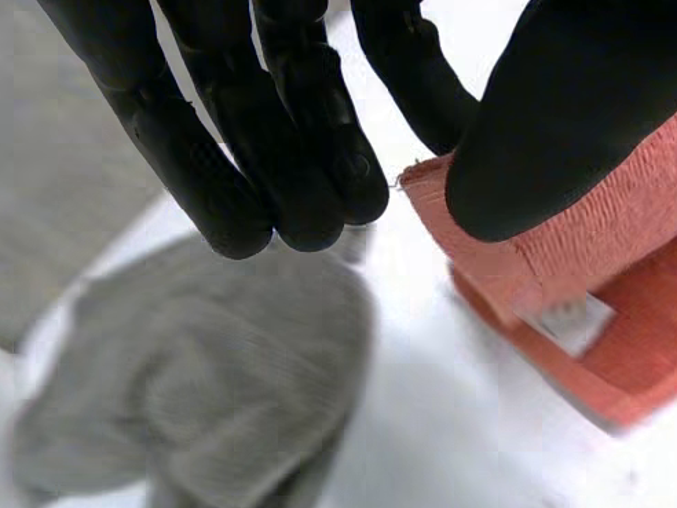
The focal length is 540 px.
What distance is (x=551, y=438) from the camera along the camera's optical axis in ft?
0.90

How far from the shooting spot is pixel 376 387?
0.34 meters

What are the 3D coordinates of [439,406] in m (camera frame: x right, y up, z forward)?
(0.060, -0.090, 0.314)

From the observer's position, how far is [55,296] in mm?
677

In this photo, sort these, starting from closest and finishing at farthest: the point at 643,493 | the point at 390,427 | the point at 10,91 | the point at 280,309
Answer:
the point at 643,493 → the point at 390,427 → the point at 280,309 → the point at 10,91

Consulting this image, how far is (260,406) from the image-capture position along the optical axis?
0.32 metres

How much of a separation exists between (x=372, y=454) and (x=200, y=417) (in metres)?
0.10

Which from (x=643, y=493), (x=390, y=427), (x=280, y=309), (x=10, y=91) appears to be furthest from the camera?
(x=10, y=91)

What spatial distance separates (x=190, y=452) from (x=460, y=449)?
0.513ft

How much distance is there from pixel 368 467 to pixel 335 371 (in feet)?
0.20

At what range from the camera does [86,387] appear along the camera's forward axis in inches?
16.41

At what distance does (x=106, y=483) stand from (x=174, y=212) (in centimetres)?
32.9

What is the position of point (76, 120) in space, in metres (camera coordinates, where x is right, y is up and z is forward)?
(-0.288, 0.147, 0.609)

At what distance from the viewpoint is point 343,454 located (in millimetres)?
322

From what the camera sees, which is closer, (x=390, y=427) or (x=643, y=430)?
(x=643, y=430)

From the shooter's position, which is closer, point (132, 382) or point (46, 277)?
point (132, 382)

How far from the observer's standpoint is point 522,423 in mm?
286

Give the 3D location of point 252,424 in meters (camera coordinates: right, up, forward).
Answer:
(-0.049, -0.098, 0.312)

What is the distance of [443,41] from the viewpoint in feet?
1.89

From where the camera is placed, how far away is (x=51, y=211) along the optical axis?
2.085 ft

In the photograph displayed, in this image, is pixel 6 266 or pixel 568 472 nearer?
pixel 568 472

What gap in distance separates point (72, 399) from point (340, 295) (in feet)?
0.74

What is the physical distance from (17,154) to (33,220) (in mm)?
77
